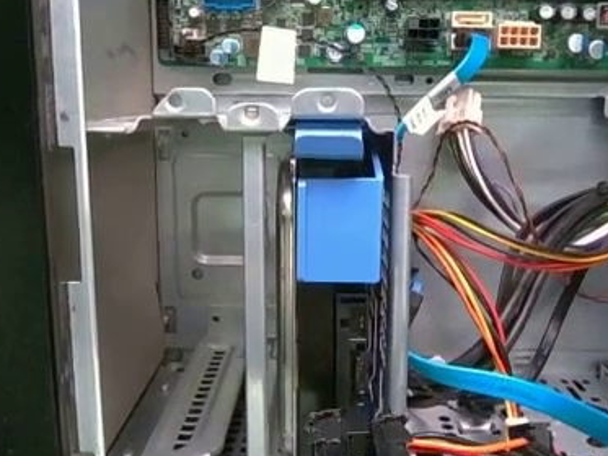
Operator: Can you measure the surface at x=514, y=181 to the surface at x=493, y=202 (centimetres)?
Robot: The distance is about 3.7cm.
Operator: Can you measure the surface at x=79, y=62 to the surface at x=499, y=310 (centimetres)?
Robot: The distance is about 18.8cm.
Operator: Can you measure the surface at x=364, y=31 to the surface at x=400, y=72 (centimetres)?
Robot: The distance is about 2.9cm.
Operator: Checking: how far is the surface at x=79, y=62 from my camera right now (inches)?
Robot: I'd estimate 5.7in.
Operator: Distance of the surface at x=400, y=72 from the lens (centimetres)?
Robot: About 29.7cm.
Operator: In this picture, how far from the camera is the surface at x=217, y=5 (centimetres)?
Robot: About 28.2cm.
